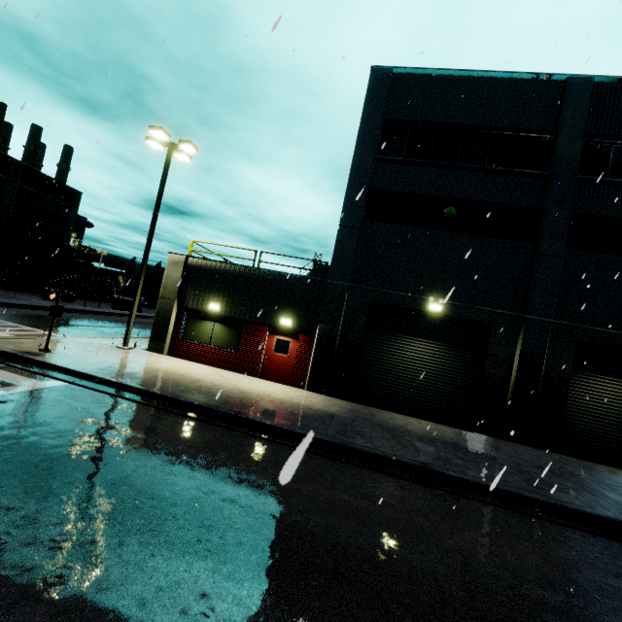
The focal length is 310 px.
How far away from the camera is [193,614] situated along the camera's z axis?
3158 millimetres

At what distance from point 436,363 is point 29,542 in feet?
42.3

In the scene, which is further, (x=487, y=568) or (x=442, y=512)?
(x=442, y=512)

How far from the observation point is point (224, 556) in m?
3.97

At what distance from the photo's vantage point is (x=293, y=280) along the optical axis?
46.8 ft

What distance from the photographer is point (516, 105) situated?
13.1 metres

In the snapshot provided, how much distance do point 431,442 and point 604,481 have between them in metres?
5.25

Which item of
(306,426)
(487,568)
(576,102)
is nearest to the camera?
(487,568)

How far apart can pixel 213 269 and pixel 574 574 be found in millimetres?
14822

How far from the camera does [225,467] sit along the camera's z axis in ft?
20.2

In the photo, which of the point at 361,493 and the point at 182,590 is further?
the point at 361,493

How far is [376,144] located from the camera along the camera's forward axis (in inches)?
546

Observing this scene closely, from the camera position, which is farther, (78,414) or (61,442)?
(78,414)

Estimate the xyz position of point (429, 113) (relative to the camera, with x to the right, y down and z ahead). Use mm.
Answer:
(5227, -8754, 13766)

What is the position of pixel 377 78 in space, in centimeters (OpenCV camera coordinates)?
(302, -1055, 1409)

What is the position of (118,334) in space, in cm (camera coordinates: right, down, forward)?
(-1224, 151, 1973)

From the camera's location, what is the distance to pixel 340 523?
5.16 meters

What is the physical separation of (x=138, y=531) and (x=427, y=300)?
1203cm

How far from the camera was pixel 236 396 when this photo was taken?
1045cm

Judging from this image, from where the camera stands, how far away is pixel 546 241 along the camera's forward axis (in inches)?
485

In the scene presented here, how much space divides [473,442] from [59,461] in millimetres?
11501

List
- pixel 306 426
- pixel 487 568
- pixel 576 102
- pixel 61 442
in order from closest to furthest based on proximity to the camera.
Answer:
pixel 487 568, pixel 61 442, pixel 306 426, pixel 576 102

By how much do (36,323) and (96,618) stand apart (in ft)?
67.0
